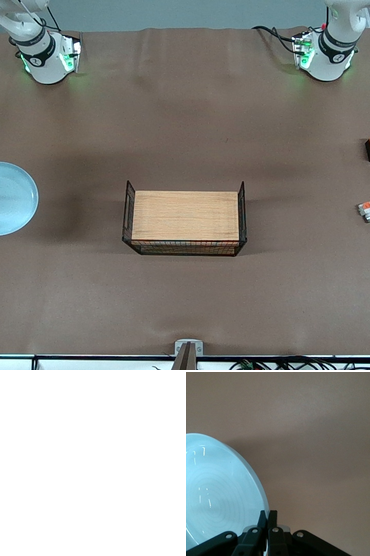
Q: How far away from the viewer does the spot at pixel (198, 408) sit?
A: 40.7 cm
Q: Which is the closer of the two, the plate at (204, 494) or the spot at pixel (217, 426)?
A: the plate at (204, 494)
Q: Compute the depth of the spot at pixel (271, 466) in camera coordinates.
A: 44.3 cm
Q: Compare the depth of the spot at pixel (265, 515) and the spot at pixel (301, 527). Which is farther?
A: the spot at pixel (301, 527)
